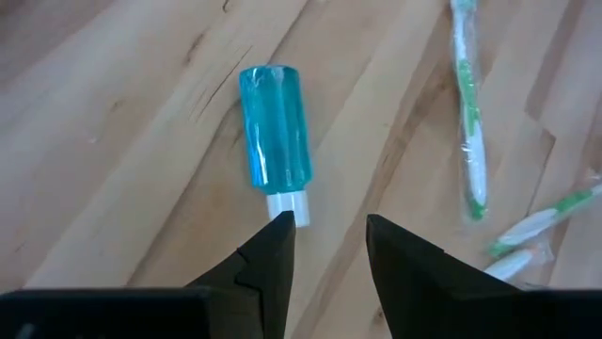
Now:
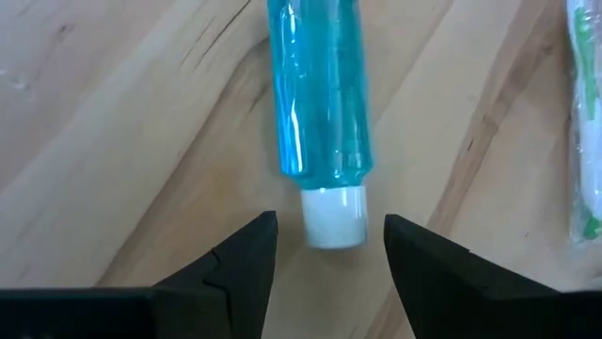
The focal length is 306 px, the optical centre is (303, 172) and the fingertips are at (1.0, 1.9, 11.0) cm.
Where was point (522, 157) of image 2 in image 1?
[425, 164]
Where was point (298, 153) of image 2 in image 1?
[263, 173]
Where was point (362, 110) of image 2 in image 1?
[304, 142]
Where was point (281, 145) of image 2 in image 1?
[252, 168]
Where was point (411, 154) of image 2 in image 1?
[342, 168]
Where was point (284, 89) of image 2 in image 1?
[252, 134]
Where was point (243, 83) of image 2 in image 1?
[227, 129]
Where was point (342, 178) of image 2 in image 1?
[292, 186]
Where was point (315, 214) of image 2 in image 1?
[275, 209]
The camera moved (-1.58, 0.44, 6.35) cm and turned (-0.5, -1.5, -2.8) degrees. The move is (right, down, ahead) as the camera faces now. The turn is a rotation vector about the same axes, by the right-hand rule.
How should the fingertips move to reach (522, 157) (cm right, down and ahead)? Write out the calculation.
In image 1: (425, 164)
Lens distortion: small
With the camera's turn undone = (425, 164) rotated by (0.5, 1.5, 2.8) degrees = (435, 167)
Shift in x = 435 - 522 = -87 px
Pixels from centre = 435 - 303 = 132 px
Depth = (focal length * move right - pixels from centre * move ahead) / shift = (306 * (-1.58) - 132 * 6.35) / (-87) = (-483.48 - 838.2) / (-87) = -1321.68 / (-87) = 15.2 cm
Right of the camera = (x - centre x) * depth / focal length = (522 - 303) * 15.2 / 306 = 10.9 cm
Down from the camera = (y - centre y) * depth / focal length = (157 - 172) * 15.2 / 306 = -0.7 cm
From the fingertips = (right, down, depth) - fingertips = (10.9, -0.7, 15.2) - (1.0, 1.9, 11.0) = (9.9, -2.6, 4.2) cm
Between the fingers? no
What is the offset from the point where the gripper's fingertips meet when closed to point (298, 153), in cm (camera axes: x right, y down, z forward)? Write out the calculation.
In image 1: (263, 173)
Lens distortion: small
With the camera's turn undone = (263, 173) rotated by (0.5, 1.5, 2.8) degrees = (271, 169)
Shift in x = 271 - 298 = -27 px
Pixels from centre = 271 - 303 = -32 px
Depth = (focal length * move right - pixels from centre * move ahead) / shift = (306 * (-1.58) - (-32) * 6.35) / (-27) = (-483.48 - (-203.2)) / (-27) = -280.28 / (-27) = 10.4 cm
Right of the camera = (x - centre x) * depth / focal length = (298 - 303) * 10.4 / 306 = -0.2 cm
Down from the camera = (y - centre y) * depth / focal length = (153 - 172) * 10.4 / 306 = -0.6 cm
From the fingertips = (right, down, depth) - fingertips = (-0.2, -0.6, 10.4) - (1.0, 1.9, 11.0) = (-1.2, -2.5, -0.6) cm
Between the fingers? no
